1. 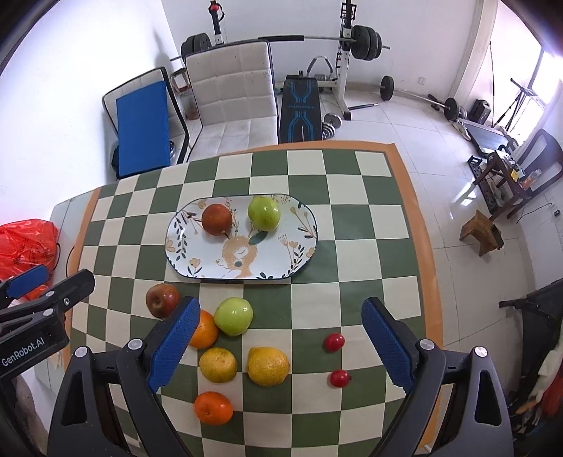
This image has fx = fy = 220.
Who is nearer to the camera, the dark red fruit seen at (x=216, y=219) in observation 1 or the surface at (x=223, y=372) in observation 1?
The surface at (x=223, y=372) in observation 1
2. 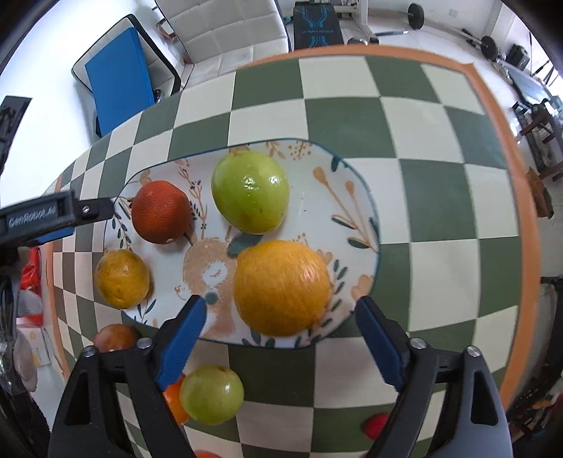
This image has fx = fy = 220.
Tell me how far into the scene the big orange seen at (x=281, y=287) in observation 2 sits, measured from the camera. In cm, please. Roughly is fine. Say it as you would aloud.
Eleven centimetres
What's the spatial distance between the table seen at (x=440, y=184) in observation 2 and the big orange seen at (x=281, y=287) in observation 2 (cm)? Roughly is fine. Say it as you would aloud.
Seventeen centimetres
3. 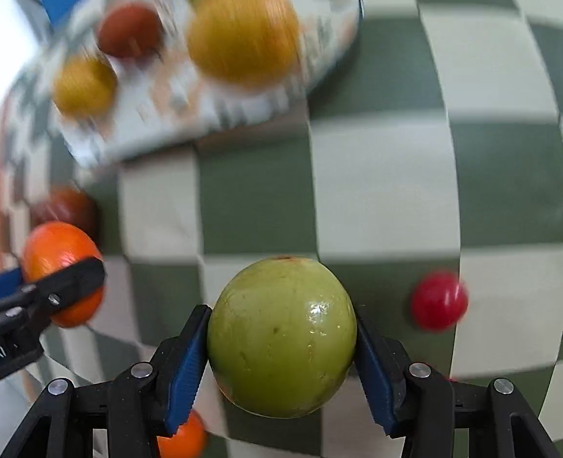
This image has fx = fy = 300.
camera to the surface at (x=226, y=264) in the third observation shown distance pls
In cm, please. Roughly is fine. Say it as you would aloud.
Nineteen centimetres
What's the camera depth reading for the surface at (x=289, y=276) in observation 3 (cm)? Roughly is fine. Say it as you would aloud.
Ten centimetres
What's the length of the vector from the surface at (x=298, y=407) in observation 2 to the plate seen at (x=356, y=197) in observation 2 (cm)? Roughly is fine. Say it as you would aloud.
Nineteen centimetres
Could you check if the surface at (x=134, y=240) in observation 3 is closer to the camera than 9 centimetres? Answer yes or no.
No
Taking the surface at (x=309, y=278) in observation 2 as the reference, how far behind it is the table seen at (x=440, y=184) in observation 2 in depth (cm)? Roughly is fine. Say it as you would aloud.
Four centimetres
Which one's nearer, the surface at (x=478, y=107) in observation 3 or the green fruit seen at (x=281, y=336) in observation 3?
The green fruit seen at (x=281, y=336) in observation 3
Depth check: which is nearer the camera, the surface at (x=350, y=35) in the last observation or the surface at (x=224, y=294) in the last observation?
The surface at (x=224, y=294) in the last observation
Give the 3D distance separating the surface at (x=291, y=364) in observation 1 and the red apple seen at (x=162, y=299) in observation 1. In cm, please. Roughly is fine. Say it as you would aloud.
Twenty-three centimetres
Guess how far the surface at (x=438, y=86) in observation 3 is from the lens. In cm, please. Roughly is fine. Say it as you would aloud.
Fourteen centimetres
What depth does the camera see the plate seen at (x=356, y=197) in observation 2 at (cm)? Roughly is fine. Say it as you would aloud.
Fifteen centimetres
